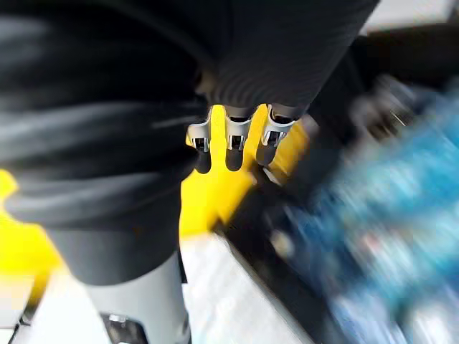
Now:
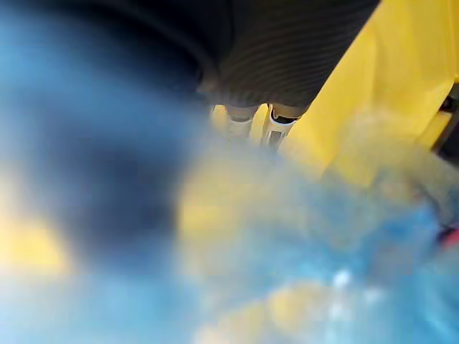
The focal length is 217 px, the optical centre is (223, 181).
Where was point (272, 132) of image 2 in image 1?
on the gripper
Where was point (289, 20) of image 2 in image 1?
on the gripper
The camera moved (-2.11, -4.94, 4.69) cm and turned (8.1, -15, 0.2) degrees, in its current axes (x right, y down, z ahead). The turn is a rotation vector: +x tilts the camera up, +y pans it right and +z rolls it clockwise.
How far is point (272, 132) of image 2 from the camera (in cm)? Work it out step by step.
Same point in image 1: it moves with the camera, so can't triangulate
Depth by eye ≈ 10.4 cm
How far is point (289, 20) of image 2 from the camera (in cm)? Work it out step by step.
Same point in image 1: it moves with the camera, so can't triangulate
Depth by eye ≈ 4.3 cm
